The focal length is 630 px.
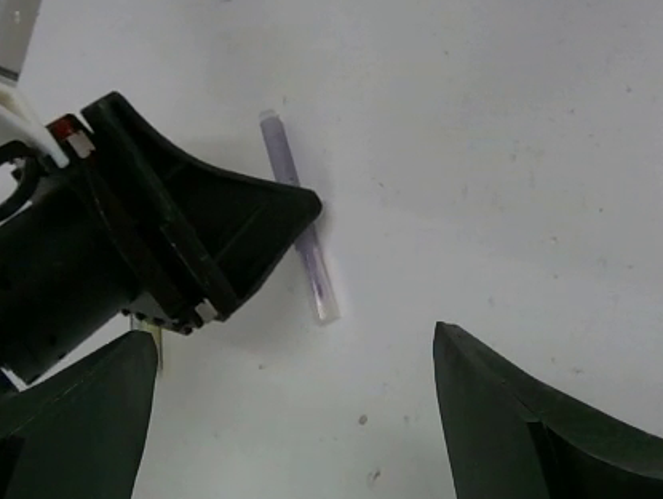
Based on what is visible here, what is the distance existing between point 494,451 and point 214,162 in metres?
0.302

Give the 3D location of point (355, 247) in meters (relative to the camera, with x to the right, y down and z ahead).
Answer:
(0.012, -0.001, 0.314)

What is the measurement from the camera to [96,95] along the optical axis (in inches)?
17.69

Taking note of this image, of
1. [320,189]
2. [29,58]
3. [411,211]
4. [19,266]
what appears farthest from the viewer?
[29,58]

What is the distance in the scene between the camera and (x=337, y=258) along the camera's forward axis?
320 mm

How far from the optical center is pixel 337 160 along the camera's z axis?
32.2 centimetres

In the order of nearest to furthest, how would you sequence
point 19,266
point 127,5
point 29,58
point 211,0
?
point 19,266
point 211,0
point 127,5
point 29,58

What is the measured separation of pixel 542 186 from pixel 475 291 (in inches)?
2.07

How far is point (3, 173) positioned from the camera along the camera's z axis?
0.528m

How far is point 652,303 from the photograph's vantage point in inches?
9.26

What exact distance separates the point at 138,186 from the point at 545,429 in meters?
0.187

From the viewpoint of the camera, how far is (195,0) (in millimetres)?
389

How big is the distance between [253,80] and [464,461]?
28.0cm

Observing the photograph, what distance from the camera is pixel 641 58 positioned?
24.0cm

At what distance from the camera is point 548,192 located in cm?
25.9

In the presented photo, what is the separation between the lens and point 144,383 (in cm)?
13.7

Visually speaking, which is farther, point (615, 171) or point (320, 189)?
point (320, 189)

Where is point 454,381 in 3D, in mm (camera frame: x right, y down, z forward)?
(25, 27, 130)

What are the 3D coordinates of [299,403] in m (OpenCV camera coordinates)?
(-0.017, 0.081, 0.332)

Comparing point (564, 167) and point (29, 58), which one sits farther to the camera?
point (29, 58)

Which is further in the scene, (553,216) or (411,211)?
(411,211)

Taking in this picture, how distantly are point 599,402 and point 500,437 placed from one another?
0.169m
